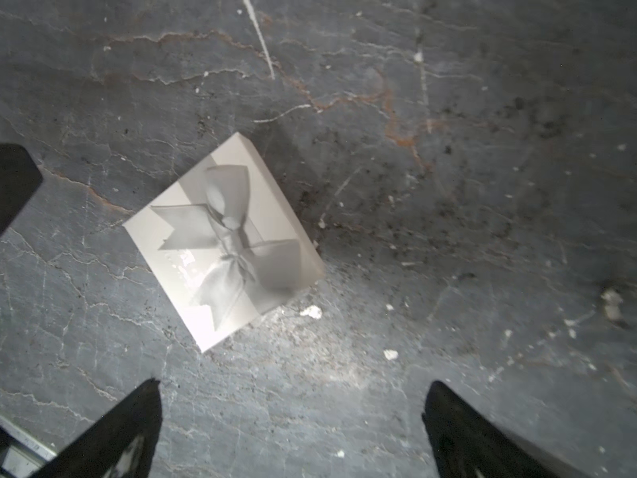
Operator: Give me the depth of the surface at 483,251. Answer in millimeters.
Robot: Approximately 152 mm.
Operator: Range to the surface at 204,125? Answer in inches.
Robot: Approximately 5.8 in.
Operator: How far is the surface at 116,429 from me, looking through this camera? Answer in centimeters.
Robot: Approximately 6.7 cm.
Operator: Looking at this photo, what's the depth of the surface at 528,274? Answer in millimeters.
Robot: Approximately 152 mm.
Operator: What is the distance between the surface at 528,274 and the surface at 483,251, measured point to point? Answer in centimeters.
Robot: Approximately 2.6 cm.
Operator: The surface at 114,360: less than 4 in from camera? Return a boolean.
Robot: False
